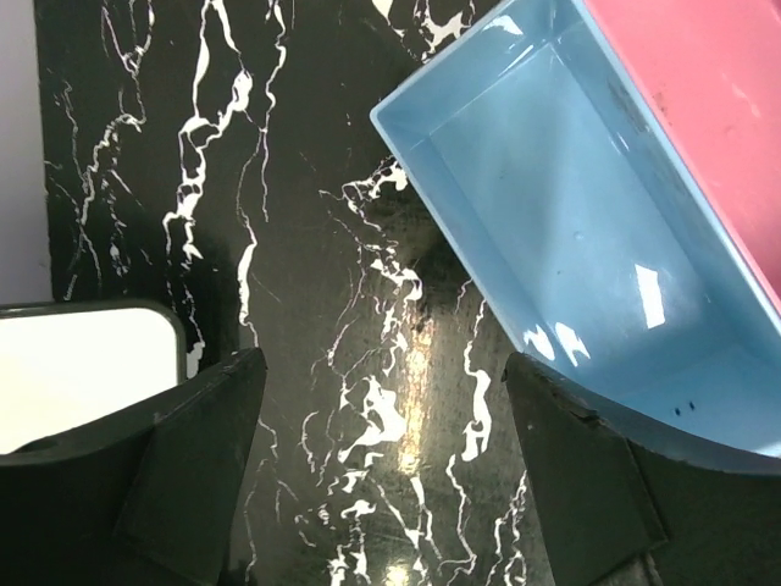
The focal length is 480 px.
To line up with the light blue bin seen at <541, 161>, the gripper must shift right.
